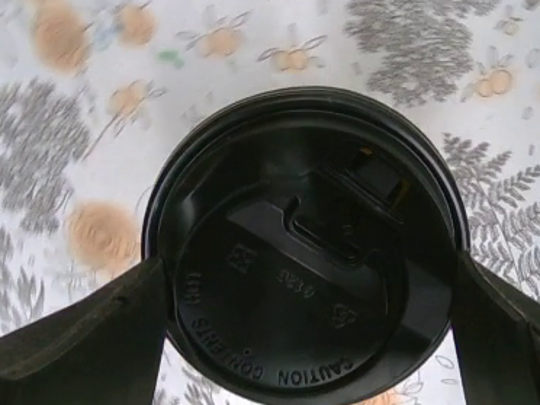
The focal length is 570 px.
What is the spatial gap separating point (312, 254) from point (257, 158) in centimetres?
2.9

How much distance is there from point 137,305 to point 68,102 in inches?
8.14

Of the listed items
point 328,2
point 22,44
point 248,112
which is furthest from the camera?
point 22,44

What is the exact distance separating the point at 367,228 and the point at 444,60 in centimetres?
14.8

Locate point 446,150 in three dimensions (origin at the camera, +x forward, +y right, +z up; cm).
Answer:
(27.5, 8.7, 2.6)

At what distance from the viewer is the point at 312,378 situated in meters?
0.157

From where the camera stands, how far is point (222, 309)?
15.3 cm

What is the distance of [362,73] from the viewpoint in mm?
269

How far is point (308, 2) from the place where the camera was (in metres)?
0.263

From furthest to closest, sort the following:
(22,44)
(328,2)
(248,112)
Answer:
(22,44) → (328,2) → (248,112)

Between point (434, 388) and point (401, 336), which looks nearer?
point (401, 336)

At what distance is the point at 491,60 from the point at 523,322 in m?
0.193

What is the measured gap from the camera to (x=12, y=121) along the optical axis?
30.8 cm

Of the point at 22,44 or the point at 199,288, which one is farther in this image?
the point at 22,44

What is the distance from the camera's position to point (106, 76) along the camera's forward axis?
0.292m

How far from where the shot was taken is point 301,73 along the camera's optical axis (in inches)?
10.80

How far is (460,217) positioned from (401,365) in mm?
45

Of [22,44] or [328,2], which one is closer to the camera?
[328,2]

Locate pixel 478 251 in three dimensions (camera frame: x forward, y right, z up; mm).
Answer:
(289, 109, -26)

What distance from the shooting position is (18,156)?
12.40 inches

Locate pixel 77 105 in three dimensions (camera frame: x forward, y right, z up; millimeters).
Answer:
(299, -98, 50)

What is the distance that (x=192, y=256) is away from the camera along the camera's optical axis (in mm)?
150
